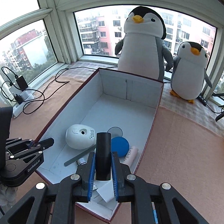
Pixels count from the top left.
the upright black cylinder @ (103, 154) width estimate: 1.6 cm
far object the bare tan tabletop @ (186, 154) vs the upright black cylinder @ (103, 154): the bare tan tabletop
